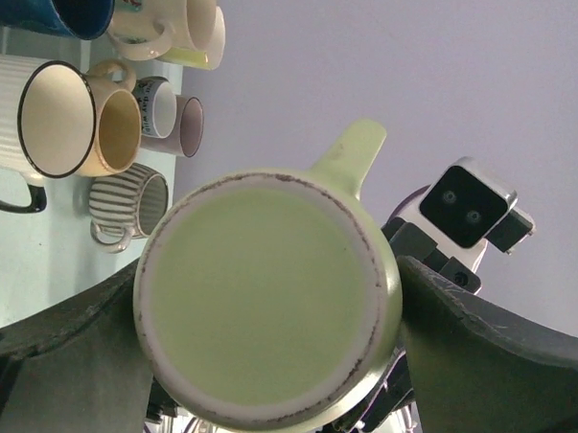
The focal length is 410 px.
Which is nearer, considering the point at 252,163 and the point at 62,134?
the point at 62,134

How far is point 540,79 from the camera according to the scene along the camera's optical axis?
0.710 m

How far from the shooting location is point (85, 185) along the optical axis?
20.47 inches

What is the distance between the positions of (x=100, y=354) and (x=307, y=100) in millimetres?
737

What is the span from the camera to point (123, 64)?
1.467 feet

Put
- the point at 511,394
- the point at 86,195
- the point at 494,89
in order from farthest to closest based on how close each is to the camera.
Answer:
1. the point at 494,89
2. the point at 86,195
3. the point at 511,394

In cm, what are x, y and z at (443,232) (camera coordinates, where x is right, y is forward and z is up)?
(9.5, 25.2, -1.0)

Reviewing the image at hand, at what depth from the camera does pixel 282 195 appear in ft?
0.324

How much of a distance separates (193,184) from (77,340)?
78.2 cm

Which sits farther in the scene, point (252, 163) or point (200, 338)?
point (252, 163)

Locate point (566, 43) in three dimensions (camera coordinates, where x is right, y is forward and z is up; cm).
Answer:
(47.5, 69.3, 29.6)

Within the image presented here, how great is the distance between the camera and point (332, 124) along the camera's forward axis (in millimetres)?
779

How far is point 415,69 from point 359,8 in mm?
148

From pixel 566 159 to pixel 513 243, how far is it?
624mm

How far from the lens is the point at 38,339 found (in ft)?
0.235

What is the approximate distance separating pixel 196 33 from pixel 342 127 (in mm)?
382

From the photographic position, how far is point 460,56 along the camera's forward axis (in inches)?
28.45

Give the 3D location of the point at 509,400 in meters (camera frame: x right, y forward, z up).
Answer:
(0.038, 0.070, -0.032)

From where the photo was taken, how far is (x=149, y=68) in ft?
2.052

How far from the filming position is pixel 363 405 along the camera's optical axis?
0.203 meters

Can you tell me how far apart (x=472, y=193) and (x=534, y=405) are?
192 millimetres

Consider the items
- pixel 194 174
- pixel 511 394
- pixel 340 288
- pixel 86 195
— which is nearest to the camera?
pixel 511 394

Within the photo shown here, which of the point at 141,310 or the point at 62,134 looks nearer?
the point at 141,310
